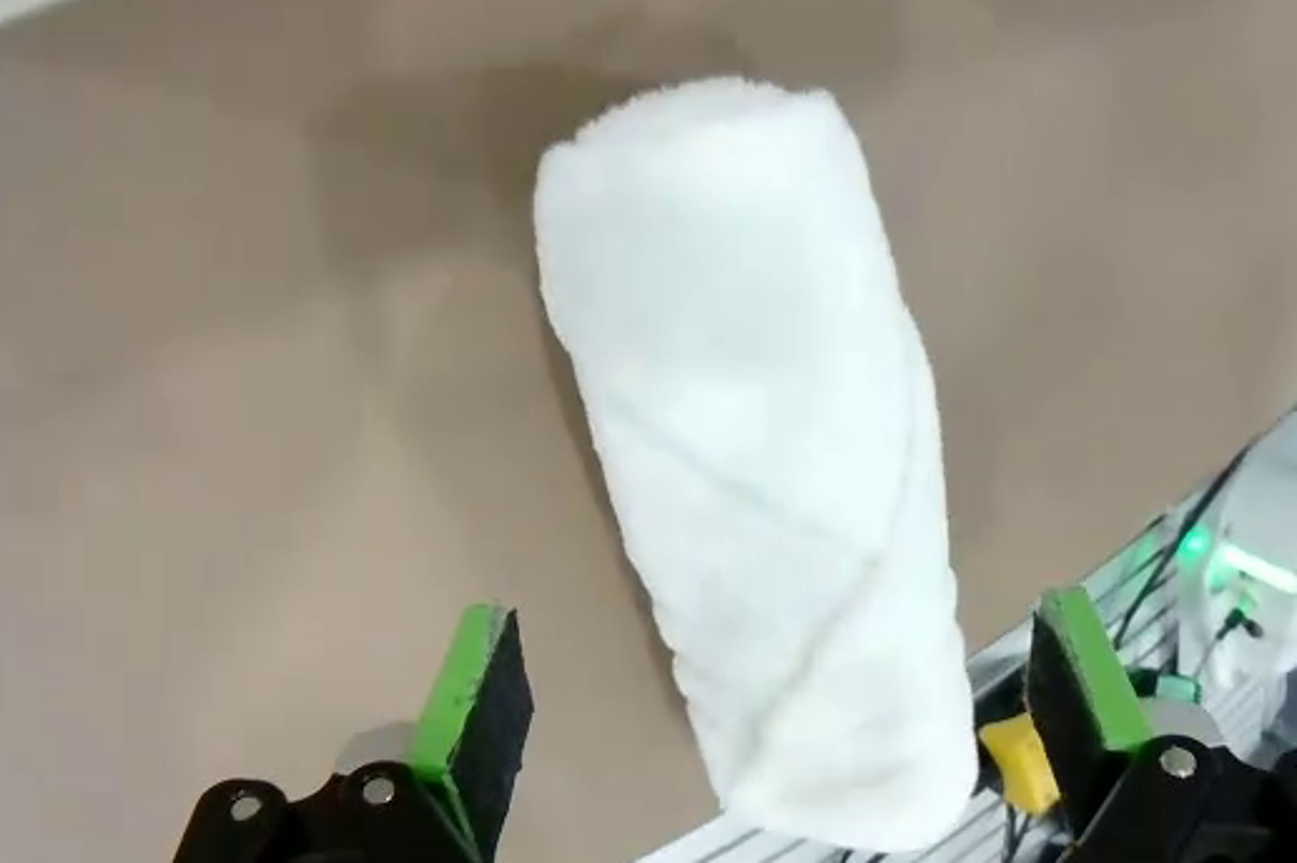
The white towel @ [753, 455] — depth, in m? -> The distance between the lens and the white towel @ [753, 455] is 0.203 m.
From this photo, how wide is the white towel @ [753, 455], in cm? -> Edge to edge, the white towel @ [753, 455] spans 8.6 cm.
